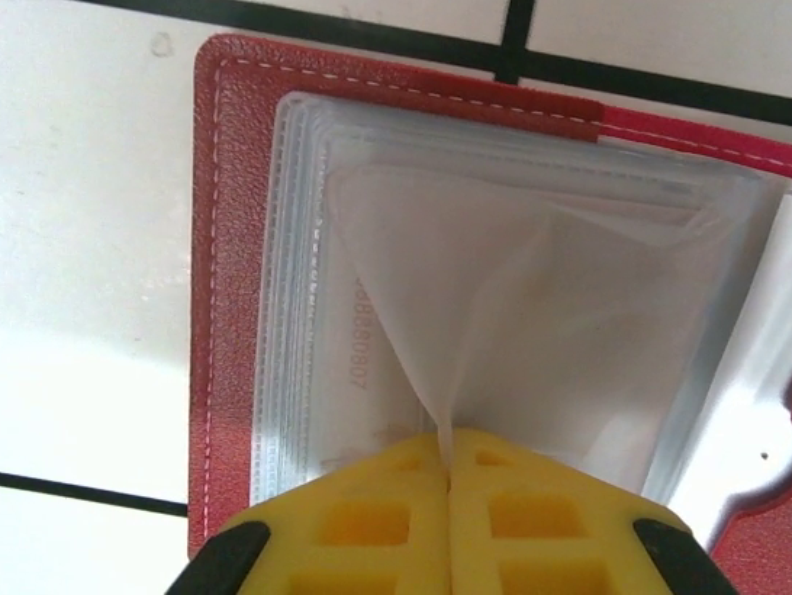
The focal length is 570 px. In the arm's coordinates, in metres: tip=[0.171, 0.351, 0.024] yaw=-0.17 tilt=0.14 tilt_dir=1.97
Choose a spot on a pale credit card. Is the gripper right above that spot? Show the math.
Pale credit card: at (353, 349)
Going straight down, the gripper lands at: (453, 410)
Offset right in the picture ≈ -0.015 m
Offset up in the picture ≈ 0.019 m
Picture right, in the arm's axes = (cos(yaw), sin(yaw)) = (cos(-0.17), sin(-0.17)) = (0.986, -0.169)
Picture up, in the arm's axes = (-sin(yaw), cos(yaw)) = (0.169, 0.986)
Move = offset right · picture right + offset up · picture up = -0.015 · (0.986, -0.169) + 0.019 · (0.169, 0.986) = (-0.012, 0.021) m
Goal = tip + move = (0.171, 0.351) + (-0.012, 0.021) = (0.159, 0.372) m
Distance to move = √((-0.012)² + 0.021²) = 0.024 m
Lined up (within 0.02 m)? 0.024 ≥ 0.02, so no
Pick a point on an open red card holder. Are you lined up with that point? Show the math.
Open red card holder: at (235, 261)
Going straight down, the gripper lands at: (453, 410)
Offset right in the picture ≈ -0.034 m
Offset up in the picture ≈ 0.033 m
Picture right, in the arm's axes = (cos(yaw), sin(yaw)) = (cos(-0.17), sin(-0.17)) = (0.986, -0.169)
Picture up, in the arm's axes = (-sin(yaw), cos(yaw)) = (0.169, 0.986)
Move = offset right · picture right + offset up · picture up = -0.034 · (0.986, -0.169) + 0.033 · (0.169, 0.986) = (-0.028, 0.038) m
Goal = tip + move = (0.171, 0.351) + (-0.028, 0.038) = (0.143, 0.389) m
Distance to move = √((-0.028)² + 0.038²) = 0.047 m
Lined up (within 0.02 m)? 0.047 ≥ 0.02, so no
